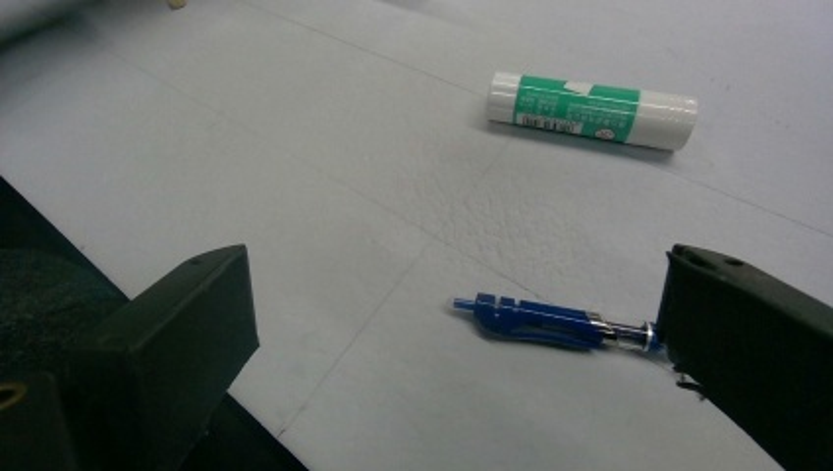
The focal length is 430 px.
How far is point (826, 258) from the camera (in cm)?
18.1
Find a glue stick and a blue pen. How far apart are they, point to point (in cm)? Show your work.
Glue stick: at (592, 110), depth ≈ 20.9 cm
Blue pen: at (545, 322), depth ≈ 17.3 cm
Gap in the image plane ≈ 10.3 cm
Depth gap = 20.9 - 17.3 = 3.6 cm
Total distance = √(gap in the image plane² + depth gap²) = √(10.3² + 3.6²) = 10.9 cm
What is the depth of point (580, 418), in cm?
16.2
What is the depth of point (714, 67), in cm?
24.1
